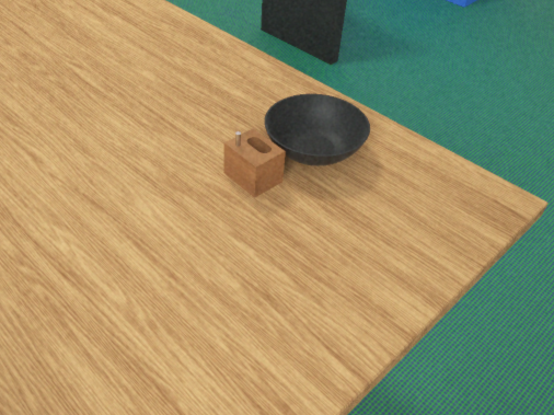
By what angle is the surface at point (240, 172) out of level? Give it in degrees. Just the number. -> 90
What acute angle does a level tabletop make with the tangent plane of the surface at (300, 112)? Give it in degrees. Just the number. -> 55
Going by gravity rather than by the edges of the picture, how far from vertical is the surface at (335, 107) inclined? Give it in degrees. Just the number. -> 26
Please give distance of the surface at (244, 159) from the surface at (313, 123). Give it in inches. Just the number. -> 7
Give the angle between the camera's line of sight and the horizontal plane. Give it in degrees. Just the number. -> 44
